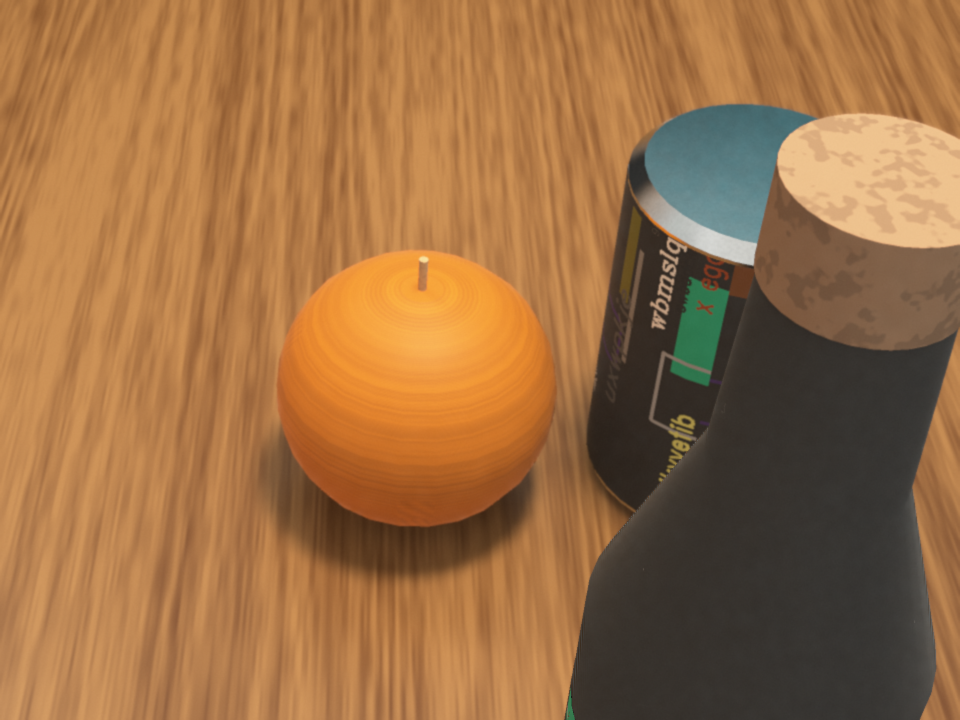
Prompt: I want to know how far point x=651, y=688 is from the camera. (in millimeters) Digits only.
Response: 247

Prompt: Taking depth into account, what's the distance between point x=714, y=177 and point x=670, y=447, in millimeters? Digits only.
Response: 79

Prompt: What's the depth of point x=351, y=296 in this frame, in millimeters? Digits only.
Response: 426

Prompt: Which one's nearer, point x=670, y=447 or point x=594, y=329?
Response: point x=670, y=447

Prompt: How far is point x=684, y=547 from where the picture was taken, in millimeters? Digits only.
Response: 239

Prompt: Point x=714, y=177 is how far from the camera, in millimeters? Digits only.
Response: 412

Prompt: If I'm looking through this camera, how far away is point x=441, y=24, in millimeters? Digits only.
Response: 677

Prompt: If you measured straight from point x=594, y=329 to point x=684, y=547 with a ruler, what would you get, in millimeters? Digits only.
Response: 295

